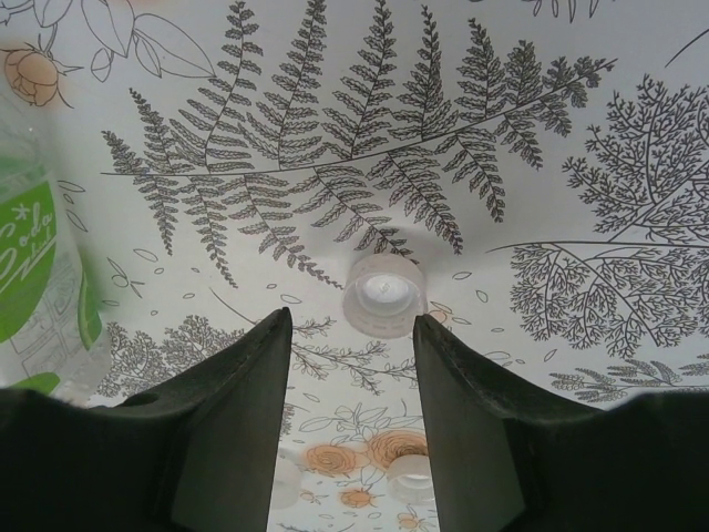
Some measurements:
**Please report the left/right offset of the white bottle cap at [384, 290] from the gripper. Use centimeters. Leave out the unit. Positive means right.**
1.2

**How far forward of the tool tip is the white bottle cap at [384, 290], along the tool axis? Use centimeters. Leave out the unit.**
1.4

**Compute the lateral displacement of the small white round plastic cap at [410, 479] from the center of the fingertips. Use centimeters. Leave out the unit. Count right as positive.**
3.0

**How far does the camera sit from the small white round plastic cap at [410, 479]? Use centimeters. Leave out the unit.**
22.6

**Find the left/right offset of the bright green labelled bottle at [55, 354] relative to the tips of the gripper. Use centimeters. Leave out the unit. Count right as positive.**
-10.7

